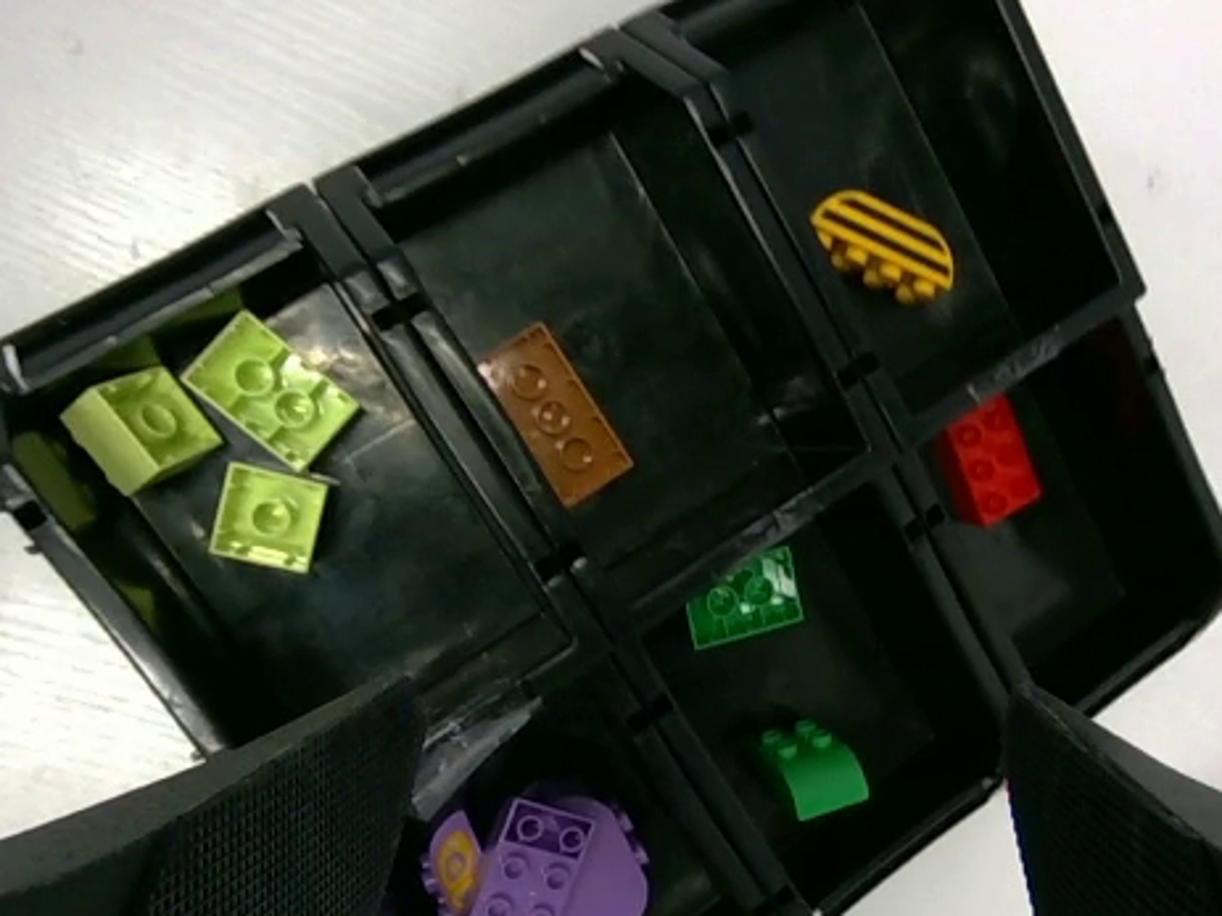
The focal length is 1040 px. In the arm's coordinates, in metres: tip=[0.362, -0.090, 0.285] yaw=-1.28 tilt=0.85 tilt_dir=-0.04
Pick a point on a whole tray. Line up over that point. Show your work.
Whole tray: at (1112, 252)
Spot straight below the gripper: (528, 576)
Gap right in the image ≈ 0.214 m
Gap up in the image ≈ 0.118 m
Image right, in the arm's axes = (cos(yaw), sin(yaw)) = (cos(-1.28), sin(-1.28)) = (0.287, -0.958)
Image up, in the arm's axes = (-sin(yaw), cos(yaw)) = (0.958, 0.287)
Move = gap right × image right + gap up × image up = 0.214 × (0.287, -0.958) + 0.118 × (0.958, 0.287) = (0.174, -0.171) m
Goal = tip + move = (0.362, -0.090) + (0.174, -0.171) = (0.536, -0.261) m
Distance to move = √(0.174² + (-0.171)²) = 0.244 m
Lined up before moving (within 0.02 m)? 0.244 ≥ 0.02, so no
